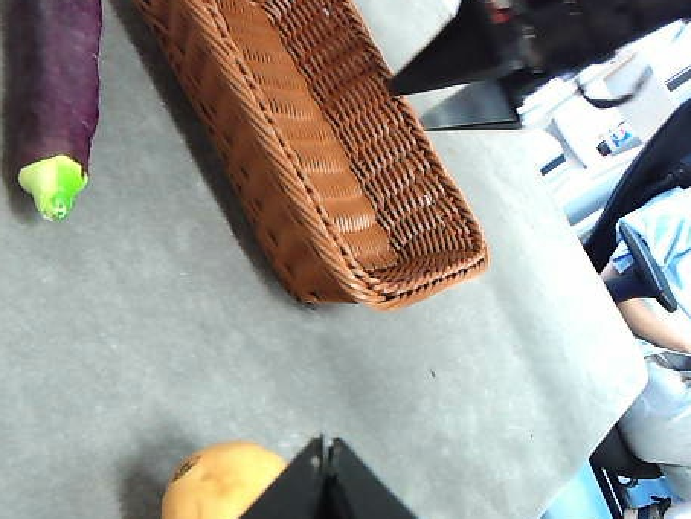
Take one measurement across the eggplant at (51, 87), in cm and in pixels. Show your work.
Actual size ≈ 4.6 cm
Opposite edges: (6, 87), (98, 87)
Apparent size = 98 - 6 = 92 px
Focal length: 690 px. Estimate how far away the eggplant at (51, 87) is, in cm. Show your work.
Distance from the camera = focal length × actual size / apparent size = 690 × 4.6 / 92 = 34.5 cm
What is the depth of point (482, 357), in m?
0.561
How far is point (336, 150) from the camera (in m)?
0.531
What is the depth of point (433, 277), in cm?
42.3
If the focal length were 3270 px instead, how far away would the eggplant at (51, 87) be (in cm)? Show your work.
Distance from the camera = focal length × actual size / apparent size = 3270 × 4.6 / 92 = 163.5 cm
